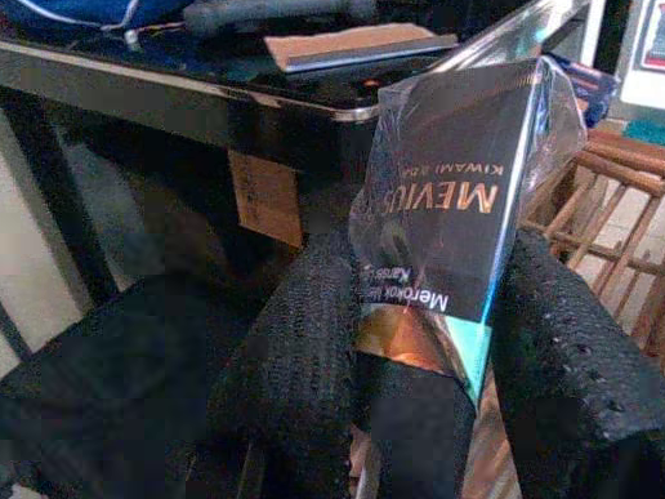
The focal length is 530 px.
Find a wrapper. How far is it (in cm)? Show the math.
Position in the image: (467, 141)
Edge pixels: (383, 356), (504, 66)
Size in pixels = √((504 − 383)² + (356 − 66)²) = 314 px
True size ≈ 5.3 cm
Depth = focal length × true size ÷ size in pixels = 530 × 5.3 ÷ 314 = 8.9 cm
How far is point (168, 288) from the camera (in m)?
0.855
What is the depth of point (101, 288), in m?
0.929
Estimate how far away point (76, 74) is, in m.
0.553
